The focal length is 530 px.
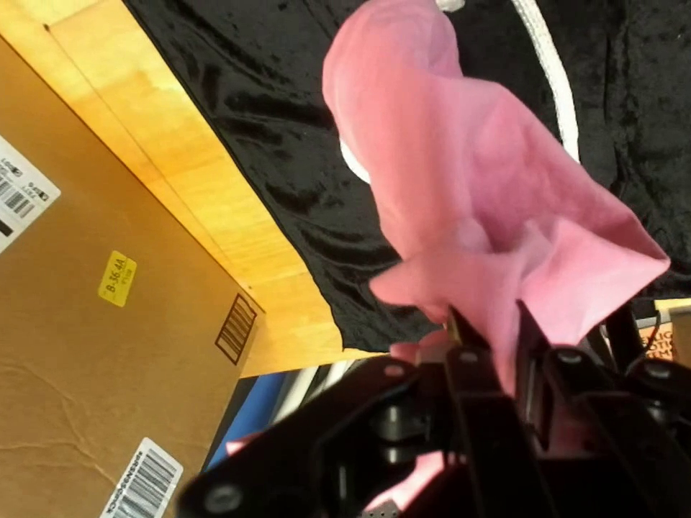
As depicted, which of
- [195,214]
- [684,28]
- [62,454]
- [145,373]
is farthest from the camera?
[195,214]

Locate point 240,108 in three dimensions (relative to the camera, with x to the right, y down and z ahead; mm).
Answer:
(-92, -133, 479)

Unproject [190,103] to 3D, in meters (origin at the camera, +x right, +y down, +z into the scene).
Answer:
(-0.138, -0.139, 0.489)

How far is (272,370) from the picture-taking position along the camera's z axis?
0.733 metres

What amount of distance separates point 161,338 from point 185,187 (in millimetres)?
154

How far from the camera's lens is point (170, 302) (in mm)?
539

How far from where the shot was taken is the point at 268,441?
0.098 meters

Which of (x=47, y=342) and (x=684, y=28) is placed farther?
(x=47, y=342)

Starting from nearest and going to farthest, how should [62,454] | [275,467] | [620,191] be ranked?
[275,467] → [62,454] → [620,191]

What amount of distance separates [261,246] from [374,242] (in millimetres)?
128

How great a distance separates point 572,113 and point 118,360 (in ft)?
1.420

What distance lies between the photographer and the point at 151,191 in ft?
1.856

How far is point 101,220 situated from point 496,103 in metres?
0.421

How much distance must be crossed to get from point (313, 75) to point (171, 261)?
0.796ft

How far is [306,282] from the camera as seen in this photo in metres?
0.611

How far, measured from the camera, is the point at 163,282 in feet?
1.772

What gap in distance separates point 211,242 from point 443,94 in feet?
1.508

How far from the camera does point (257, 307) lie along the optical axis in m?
0.651

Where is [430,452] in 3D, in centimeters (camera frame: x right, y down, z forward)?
(2.0, 4.5, 12.2)

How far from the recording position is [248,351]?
24.27 inches

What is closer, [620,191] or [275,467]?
[275,467]

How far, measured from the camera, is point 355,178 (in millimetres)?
501

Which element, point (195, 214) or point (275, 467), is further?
point (195, 214)
